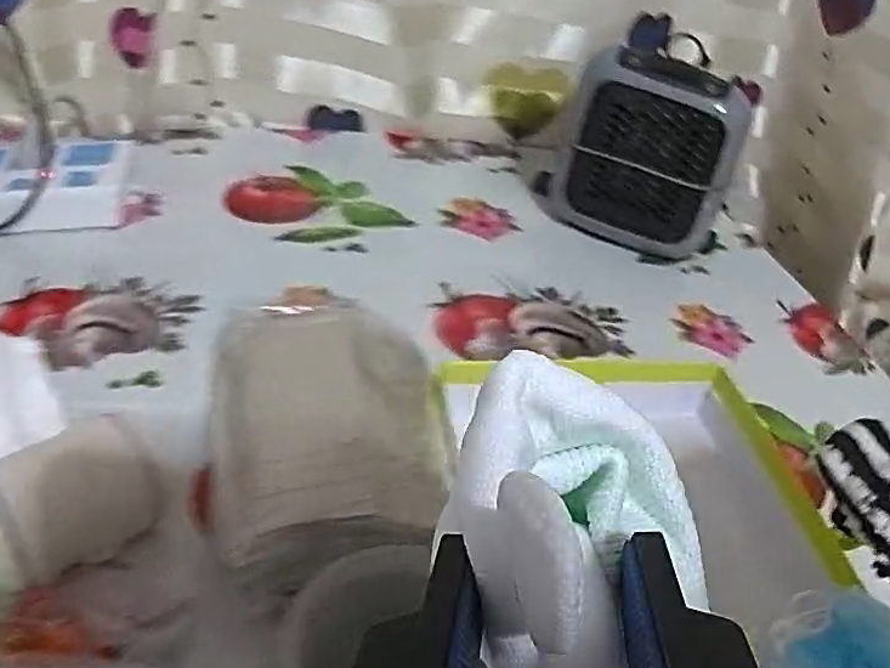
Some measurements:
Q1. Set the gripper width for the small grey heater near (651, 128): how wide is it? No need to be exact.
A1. 12 cm

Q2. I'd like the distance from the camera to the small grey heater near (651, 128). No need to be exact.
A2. 47 cm

